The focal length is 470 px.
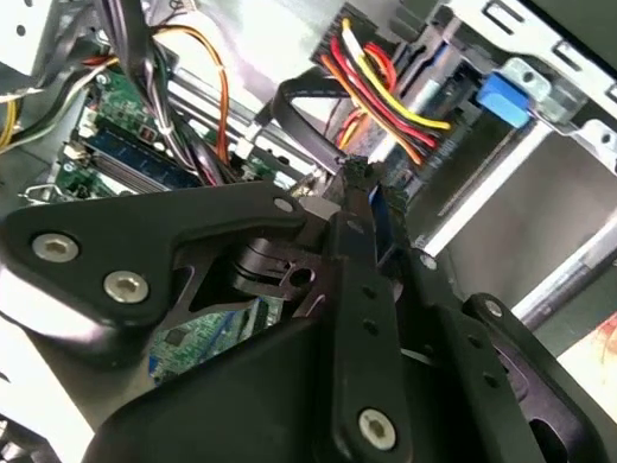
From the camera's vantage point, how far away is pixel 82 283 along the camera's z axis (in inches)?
2.68

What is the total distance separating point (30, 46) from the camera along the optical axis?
0.500 ft

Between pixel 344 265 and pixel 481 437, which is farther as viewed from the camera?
pixel 344 265

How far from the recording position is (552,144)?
25.2cm

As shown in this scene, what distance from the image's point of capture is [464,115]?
6.26 inches

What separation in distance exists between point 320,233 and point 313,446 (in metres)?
0.07

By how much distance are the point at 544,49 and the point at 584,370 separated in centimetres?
37.9

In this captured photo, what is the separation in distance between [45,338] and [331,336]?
42 millimetres

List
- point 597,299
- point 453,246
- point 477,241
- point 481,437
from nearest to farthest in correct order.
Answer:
1. point 481,437
2. point 597,299
3. point 477,241
4. point 453,246

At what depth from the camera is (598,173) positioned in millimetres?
200

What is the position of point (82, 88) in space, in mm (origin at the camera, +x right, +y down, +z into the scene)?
(-144, -91, 304)

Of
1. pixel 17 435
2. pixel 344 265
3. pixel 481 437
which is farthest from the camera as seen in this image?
pixel 17 435

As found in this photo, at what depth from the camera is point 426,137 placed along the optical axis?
0.518 feet

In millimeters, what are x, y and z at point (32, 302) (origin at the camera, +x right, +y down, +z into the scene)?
(-38, 10, 66)

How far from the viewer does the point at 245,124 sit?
32.2 cm

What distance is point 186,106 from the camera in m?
0.32

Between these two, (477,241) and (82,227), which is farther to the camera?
(477,241)

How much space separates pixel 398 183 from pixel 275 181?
16.6 cm

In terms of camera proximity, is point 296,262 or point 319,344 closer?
point 319,344

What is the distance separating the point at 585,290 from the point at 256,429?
5.80 inches

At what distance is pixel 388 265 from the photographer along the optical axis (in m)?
0.13

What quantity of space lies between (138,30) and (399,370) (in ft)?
0.56

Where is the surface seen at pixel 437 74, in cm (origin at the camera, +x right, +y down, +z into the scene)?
(4.5, -5.5, 16.2)
